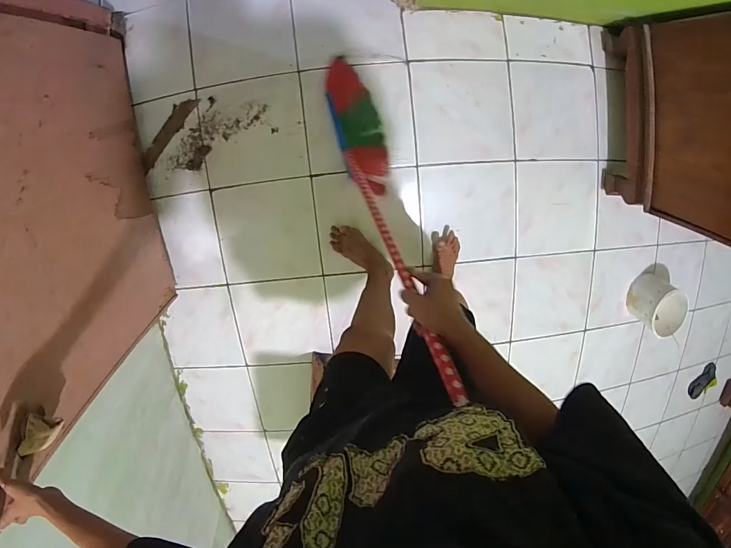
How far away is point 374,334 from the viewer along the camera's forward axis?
872 millimetres

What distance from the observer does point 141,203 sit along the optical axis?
1029mm

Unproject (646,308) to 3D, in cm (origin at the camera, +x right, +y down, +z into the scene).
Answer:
(98.2, 11.8, 124.3)

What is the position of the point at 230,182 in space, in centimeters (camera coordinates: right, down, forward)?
(-38.0, -26.0, 115.0)

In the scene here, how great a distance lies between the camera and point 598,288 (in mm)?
1320

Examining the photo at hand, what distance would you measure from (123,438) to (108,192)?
0.673 m

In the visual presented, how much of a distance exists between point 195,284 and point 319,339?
431mm

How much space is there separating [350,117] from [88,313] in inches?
31.84

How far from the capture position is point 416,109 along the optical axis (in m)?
1.097

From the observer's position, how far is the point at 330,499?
0.276 m

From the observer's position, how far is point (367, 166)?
1127mm

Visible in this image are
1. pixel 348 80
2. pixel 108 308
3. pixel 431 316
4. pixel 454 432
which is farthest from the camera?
pixel 348 80

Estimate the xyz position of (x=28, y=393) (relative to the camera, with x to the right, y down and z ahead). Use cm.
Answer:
(-54.4, 19.6, 51.1)

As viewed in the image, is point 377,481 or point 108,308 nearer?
point 377,481

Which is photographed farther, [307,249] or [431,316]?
[307,249]

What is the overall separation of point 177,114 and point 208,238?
1.259ft

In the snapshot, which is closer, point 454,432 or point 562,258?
point 454,432

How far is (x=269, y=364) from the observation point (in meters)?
1.376

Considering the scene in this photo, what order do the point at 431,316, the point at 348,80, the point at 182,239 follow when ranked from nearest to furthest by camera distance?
the point at 431,316 → the point at 348,80 → the point at 182,239

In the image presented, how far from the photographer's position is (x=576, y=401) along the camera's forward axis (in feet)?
1.167

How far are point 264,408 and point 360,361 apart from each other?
82.1 cm

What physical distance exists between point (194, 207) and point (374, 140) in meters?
0.558

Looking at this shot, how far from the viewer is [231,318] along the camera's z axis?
1.302 metres
